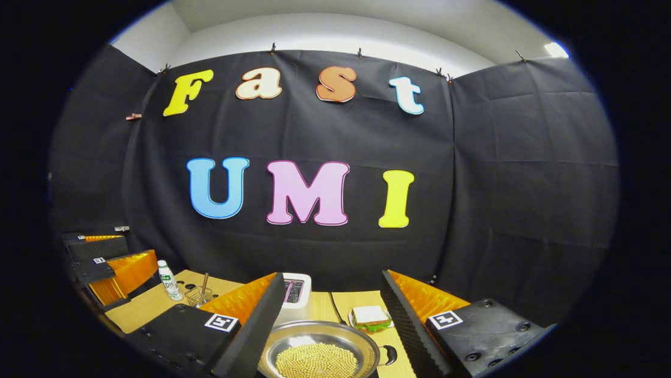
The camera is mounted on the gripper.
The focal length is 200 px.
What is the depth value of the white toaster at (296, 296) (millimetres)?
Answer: 480 mm.
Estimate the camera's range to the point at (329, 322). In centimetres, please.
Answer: 39.2 cm.
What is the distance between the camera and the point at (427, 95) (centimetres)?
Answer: 95.4 cm.
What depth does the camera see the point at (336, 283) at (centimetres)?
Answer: 87.4 cm.
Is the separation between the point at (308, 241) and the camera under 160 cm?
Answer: Yes.
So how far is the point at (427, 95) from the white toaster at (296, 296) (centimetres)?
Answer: 129.2 cm.
